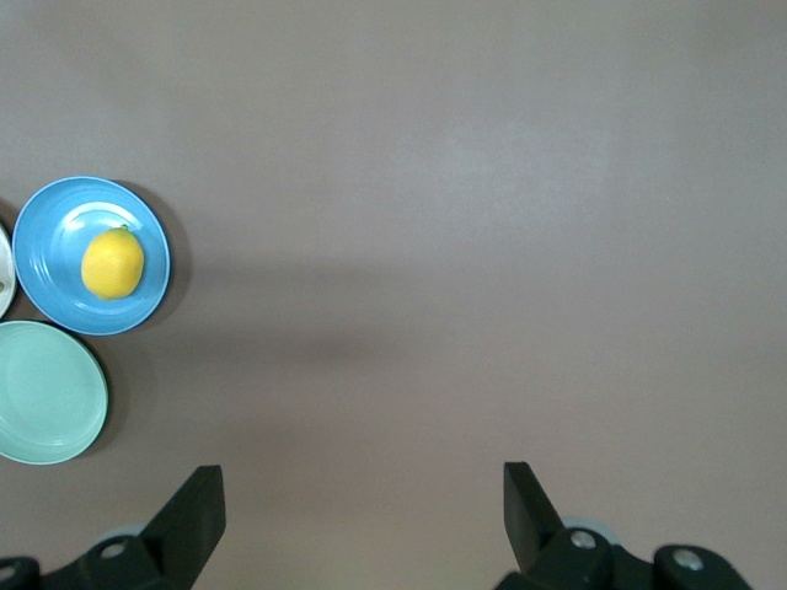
- From this photo, how wide is the blue plate @ column 78, row 208 in cm? Answer in a sentence.
- It's about 19.9 cm across.
- In this picture, how far from the camera is the blue plate @ column 78, row 208 in cm? Tell me briefly.
- 60.5 cm.
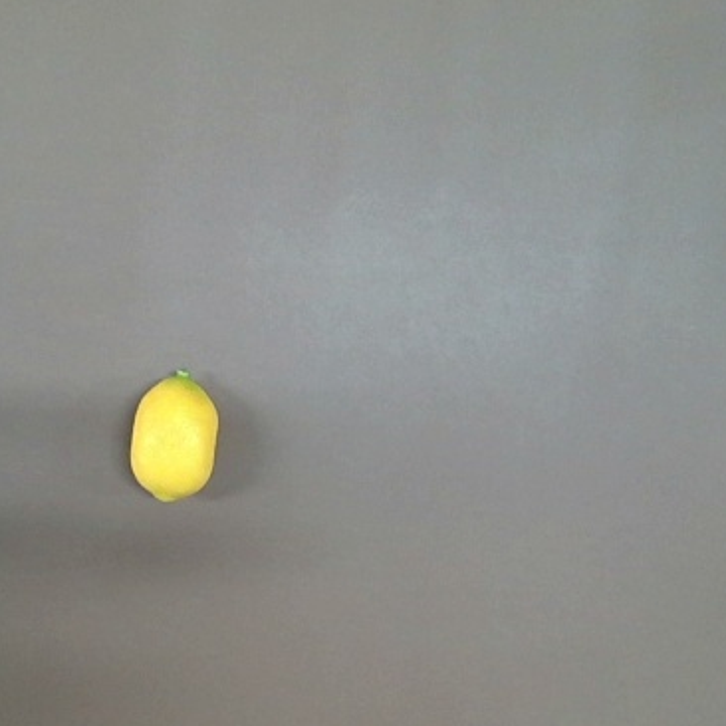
- From this photo, how wide is the lemon in cm? Answer in a sentence.
- It's about 5.6 cm across.
- In this picture, how far from the camera is the lemon in cm? Tell me briefly.
- 52.0 cm.
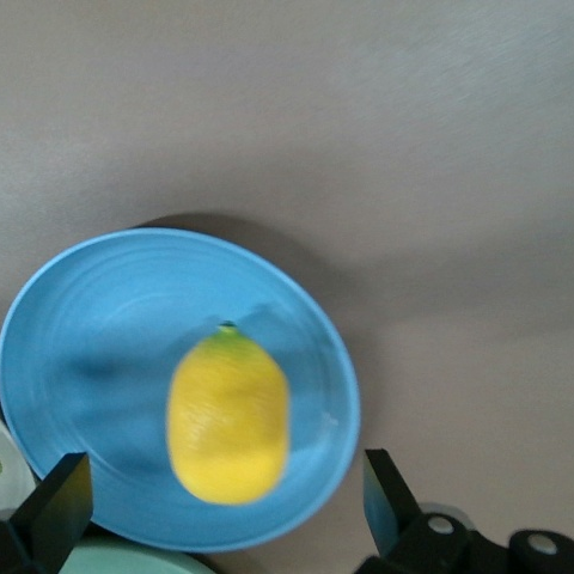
- In this picture, how far from the camera is the blue plate @ column 97, row 331 in cm? Tell me briefly.
- 27.3 cm.
